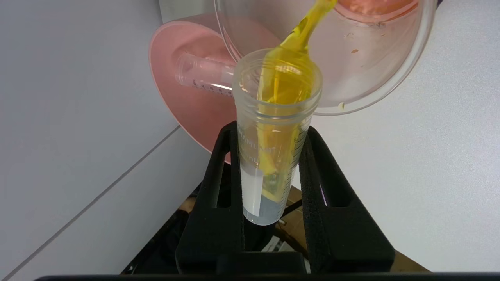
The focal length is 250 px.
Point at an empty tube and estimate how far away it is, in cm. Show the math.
Position in the image: (200, 75)
Endpoints: (201, 88), (208, 59)
Size in pixels = √((208 - 201)² + (88 - 59)²) = 30 px
Real size ≈ 2.8 cm
Distance = focal length × real size / size in pixels = 250 × 2.8 / 30 = 23.3 cm
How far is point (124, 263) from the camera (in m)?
0.535
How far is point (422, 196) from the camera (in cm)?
25.1
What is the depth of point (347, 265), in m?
0.064
